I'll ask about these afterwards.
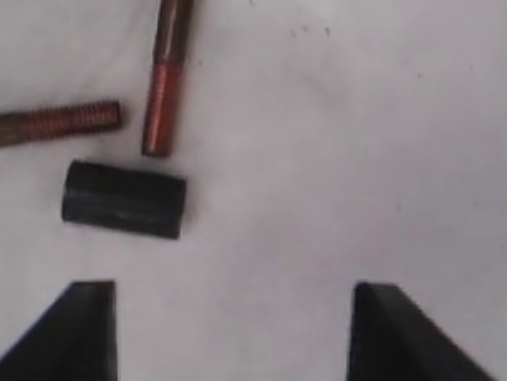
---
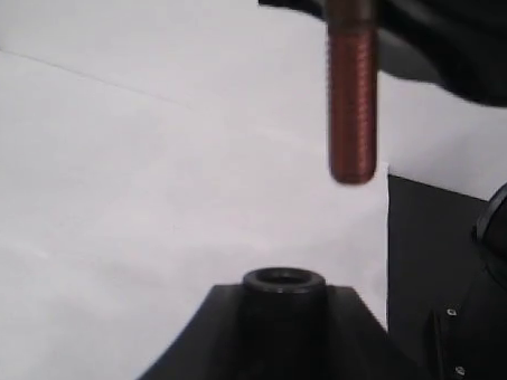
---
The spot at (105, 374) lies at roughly 394 mm from the camera.
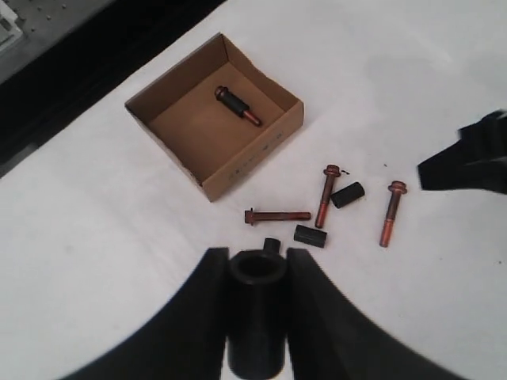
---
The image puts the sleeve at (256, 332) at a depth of 104 mm.
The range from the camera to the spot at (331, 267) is 423 mm.
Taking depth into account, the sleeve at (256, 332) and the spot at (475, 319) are 363 mm apart.
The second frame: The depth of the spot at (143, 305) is 448 mm.
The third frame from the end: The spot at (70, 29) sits 230 mm from the camera.
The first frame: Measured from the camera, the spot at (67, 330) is 99 mm away.
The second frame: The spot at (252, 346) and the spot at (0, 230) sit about 438 mm from each other.
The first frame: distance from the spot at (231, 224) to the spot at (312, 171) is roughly 29 mm
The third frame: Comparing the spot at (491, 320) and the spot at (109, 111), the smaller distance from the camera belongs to the spot at (491, 320).
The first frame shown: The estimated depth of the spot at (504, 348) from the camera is 246 mm.
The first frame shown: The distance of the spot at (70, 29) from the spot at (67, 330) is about 149 mm.
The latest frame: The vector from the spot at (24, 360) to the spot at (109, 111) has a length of 314 mm.
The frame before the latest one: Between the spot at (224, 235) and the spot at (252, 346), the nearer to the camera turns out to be the spot at (252, 346).
